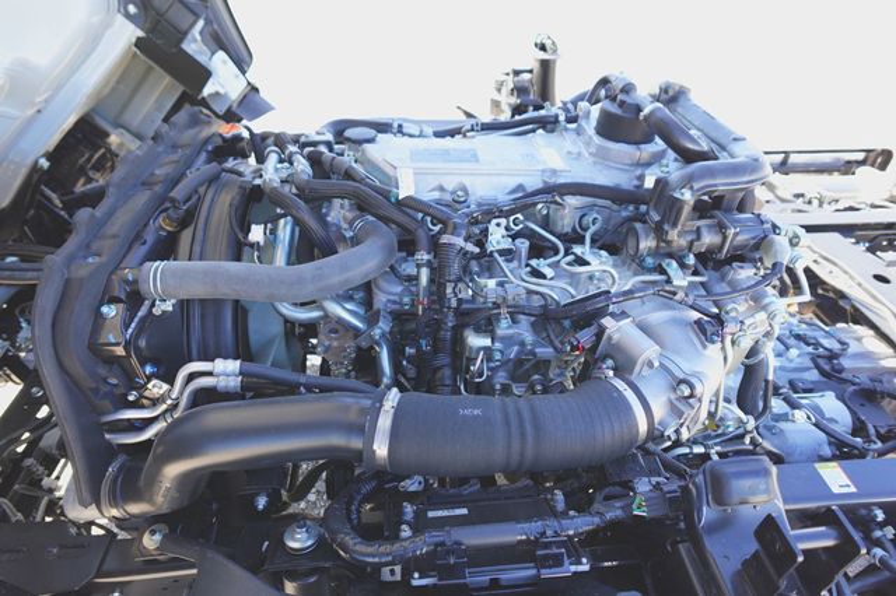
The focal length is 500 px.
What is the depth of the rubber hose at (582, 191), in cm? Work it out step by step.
Edge pixels: (522, 194), (648, 199)
True size ≈ 17.1 cm
Apparent size = √((648 - 522)² + (199 - 194)²) = 126 px
Depth = focal length × true size / apparent size = 500 × 17.1 / 126 = 67.9 cm
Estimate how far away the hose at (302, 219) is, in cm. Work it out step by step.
Edge pixels: (268, 185), (333, 254)
True size ≈ 13.2 cm
Apparent size = √((333 - 268)² + (254 - 185)²) = 95 px
Depth = focal length × true size / apparent size = 500 × 13.2 / 95 = 69.5 cm
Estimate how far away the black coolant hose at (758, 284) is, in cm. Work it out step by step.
Edge pixels: (702, 300), (784, 263)
True size ≈ 10.7 cm
Apparent size = √((784 - 702)² + (300 - 263)²) = 90 px
Depth = focal length × true size / apparent size = 500 × 10.7 / 90 = 59.4 cm
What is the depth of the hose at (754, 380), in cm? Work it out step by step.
Edge pixels: (756, 343), (748, 415)
True size ≈ 9.7 cm
Apparent size = √((756 - 748)² + (415 - 343)²) = 72 px
Depth = focal length × true size / apparent size = 500 × 9.7 / 72 = 67.4 cm
